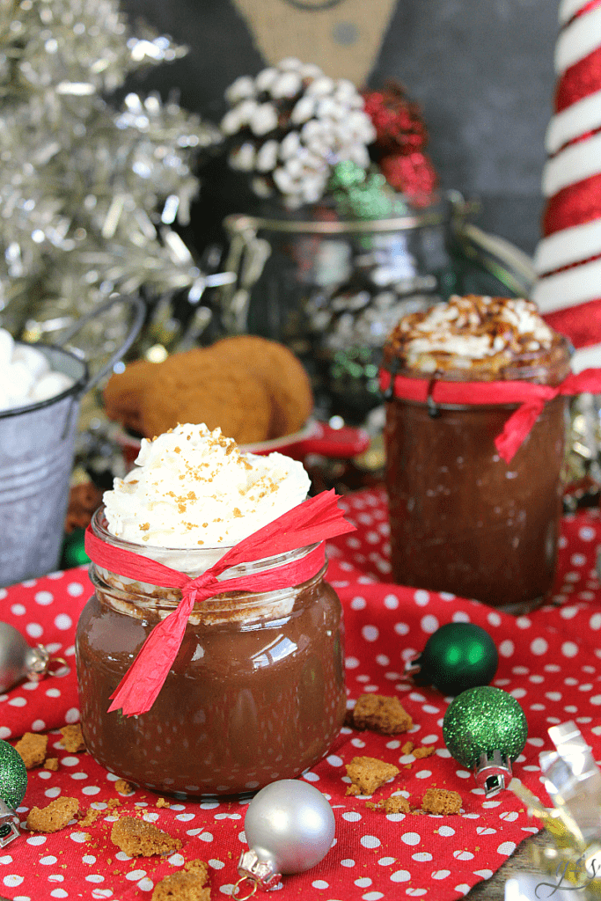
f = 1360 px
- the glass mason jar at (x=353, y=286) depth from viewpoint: 721 millimetres
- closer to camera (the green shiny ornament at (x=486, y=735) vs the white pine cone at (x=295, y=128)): The green shiny ornament
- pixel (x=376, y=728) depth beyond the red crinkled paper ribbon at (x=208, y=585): 66 millimetres
